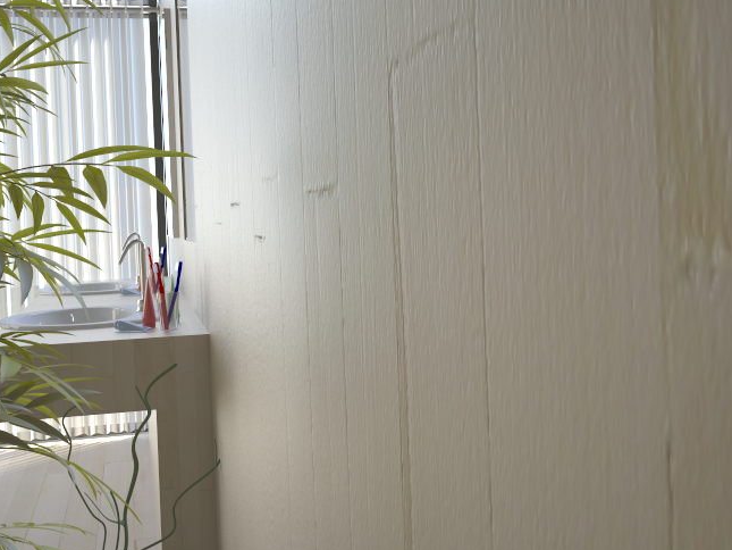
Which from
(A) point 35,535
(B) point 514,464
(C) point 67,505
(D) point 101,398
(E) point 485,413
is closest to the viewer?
(B) point 514,464

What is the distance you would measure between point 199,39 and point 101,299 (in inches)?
59.6

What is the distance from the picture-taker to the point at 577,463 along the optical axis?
421 mm

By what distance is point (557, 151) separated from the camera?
0.42 m

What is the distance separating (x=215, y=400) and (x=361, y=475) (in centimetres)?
161

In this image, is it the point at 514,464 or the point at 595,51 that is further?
the point at 514,464

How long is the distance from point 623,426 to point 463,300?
187 mm

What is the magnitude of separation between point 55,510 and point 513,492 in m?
3.56

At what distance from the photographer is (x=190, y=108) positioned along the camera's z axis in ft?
9.57

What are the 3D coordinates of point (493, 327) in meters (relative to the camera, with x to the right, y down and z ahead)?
(0.06, 0.03, 0.51)

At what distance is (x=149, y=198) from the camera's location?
15.9 feet

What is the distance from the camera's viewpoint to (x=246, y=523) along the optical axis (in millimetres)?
1792

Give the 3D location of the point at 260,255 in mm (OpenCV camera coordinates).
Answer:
(-149, -29, 1430)

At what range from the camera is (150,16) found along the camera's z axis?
491 centimetres

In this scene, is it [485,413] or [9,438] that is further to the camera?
[9,438]

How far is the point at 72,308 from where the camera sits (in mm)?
3197

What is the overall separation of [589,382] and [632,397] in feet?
0.12

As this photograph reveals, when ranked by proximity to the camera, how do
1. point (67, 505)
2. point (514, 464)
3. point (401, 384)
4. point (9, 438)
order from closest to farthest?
point (514, 464) → point (401, 384) → point (9, 438) → point (67, 505)

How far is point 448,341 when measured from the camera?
23.1 inches

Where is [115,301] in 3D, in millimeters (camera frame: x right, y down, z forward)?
(-871, 91, 3526)

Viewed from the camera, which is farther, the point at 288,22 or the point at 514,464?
the point at 288,22

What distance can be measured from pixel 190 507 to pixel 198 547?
10cm

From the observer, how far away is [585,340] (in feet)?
1.33
